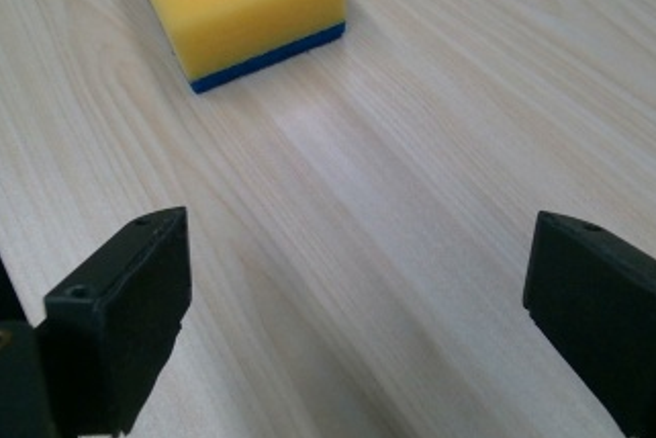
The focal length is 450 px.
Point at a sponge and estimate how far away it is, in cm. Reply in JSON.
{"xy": [240, 9], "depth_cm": 15.6}
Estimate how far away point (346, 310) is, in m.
0.142
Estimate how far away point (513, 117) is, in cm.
17.1
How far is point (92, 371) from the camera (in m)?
0.063
